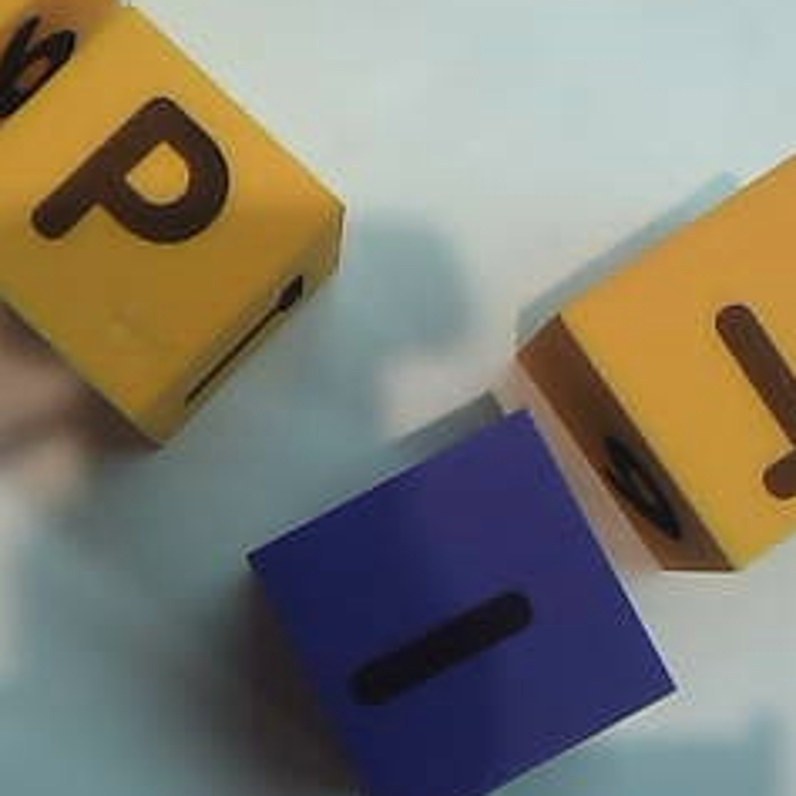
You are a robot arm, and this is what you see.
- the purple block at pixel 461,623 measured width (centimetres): 4.9
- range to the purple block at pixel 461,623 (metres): 0.240
